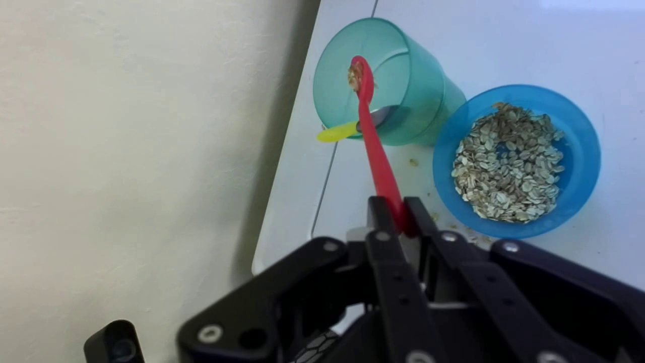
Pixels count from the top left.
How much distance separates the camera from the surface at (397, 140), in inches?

Around 11.1 inches.

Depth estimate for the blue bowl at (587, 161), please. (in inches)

Estimated at 10.9 inches.

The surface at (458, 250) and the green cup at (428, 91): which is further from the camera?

The green cup at (428, 91) sits farther back.

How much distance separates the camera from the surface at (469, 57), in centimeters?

Close to 35.6 centimeters.

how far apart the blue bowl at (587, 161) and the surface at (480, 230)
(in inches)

Approximately 3.6 inches.

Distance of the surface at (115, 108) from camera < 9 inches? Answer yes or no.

no

